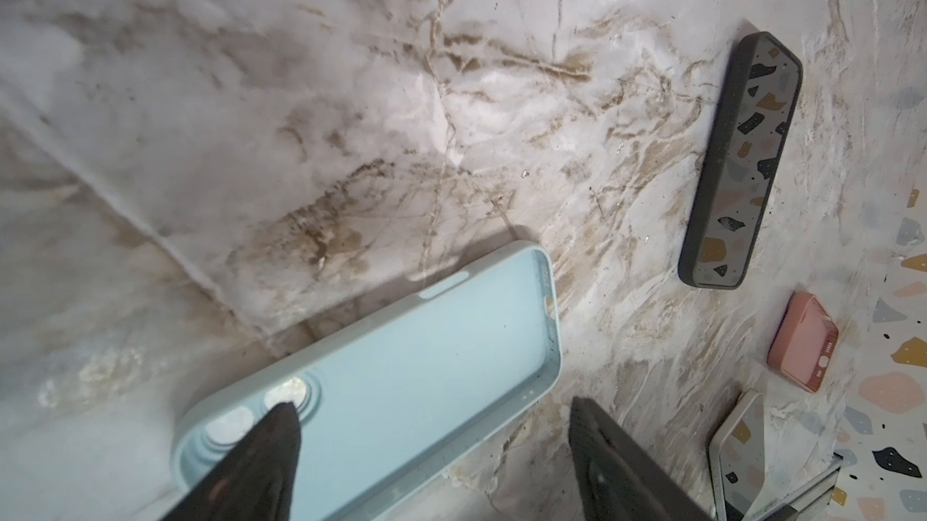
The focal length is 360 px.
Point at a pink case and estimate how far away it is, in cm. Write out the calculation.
Location: (808, 332)
Edges: (790, 380), (820, 304)
Size in the image = sqrt((820 - 790)^2 + (380 - 304)^2) = 82 px
Real size: about 7.7 cm
Distance = focal length * real size / size in the image = 360 * 7.7 / 82 = 33.8 cm
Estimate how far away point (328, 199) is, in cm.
12.1
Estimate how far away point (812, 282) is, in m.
0.364
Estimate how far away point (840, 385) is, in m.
0.487
